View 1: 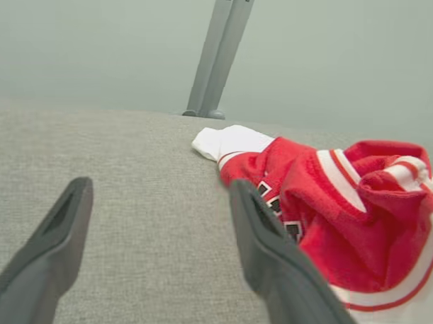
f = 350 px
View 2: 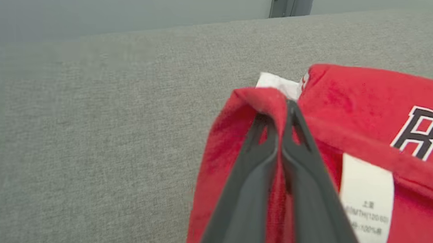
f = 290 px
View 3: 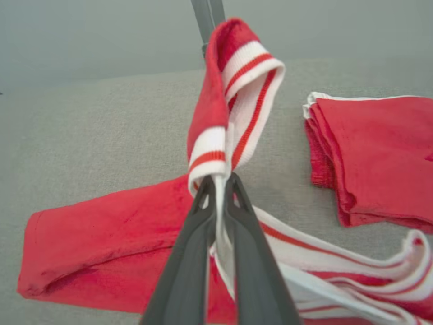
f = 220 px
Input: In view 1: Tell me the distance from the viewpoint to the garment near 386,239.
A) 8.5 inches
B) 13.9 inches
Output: A
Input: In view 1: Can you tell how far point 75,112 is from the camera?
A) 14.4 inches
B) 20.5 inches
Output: A
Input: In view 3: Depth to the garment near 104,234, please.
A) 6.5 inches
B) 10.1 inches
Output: B
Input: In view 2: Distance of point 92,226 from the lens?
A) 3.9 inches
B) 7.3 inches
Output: B
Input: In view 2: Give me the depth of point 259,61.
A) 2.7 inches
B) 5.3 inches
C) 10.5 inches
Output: C
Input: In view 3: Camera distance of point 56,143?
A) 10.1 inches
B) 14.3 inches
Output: B
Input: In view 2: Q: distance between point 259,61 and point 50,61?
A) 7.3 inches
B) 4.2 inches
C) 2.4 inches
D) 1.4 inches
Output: A
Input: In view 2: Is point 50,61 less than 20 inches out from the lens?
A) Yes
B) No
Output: A
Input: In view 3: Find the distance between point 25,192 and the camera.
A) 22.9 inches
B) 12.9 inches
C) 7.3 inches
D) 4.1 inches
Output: B
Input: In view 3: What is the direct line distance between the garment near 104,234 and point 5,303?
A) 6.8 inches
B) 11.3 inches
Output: A
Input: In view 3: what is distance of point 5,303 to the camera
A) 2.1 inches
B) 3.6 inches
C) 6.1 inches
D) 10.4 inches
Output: D
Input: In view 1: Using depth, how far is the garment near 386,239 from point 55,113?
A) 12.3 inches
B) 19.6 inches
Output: A
